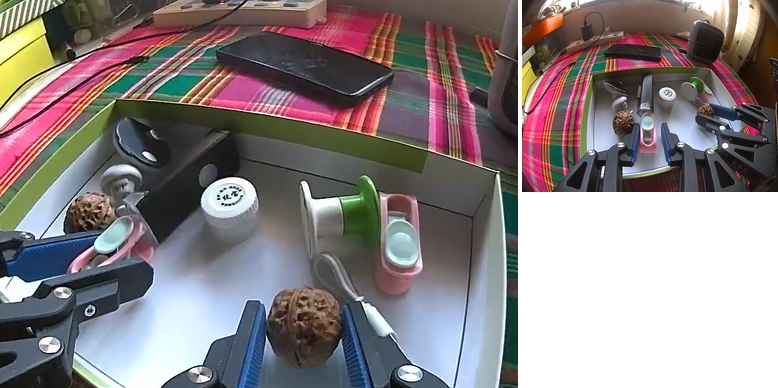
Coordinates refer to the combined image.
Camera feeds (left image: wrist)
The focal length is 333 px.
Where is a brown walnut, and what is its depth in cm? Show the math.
Location: (303, 327)
Edge pixels: (304, 285), (304, 368)
Apparent size = 368 - 285 = 83 px
True size ~ 2.9 cm
Depth = focal length * true size / apparent size = 333 * 2.9 / 83 = 11.6 cm
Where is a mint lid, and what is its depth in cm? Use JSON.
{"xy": [113, 243], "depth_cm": 13.3}
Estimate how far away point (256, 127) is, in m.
0.17
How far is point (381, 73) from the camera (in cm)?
25.2
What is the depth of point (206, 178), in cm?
16.6
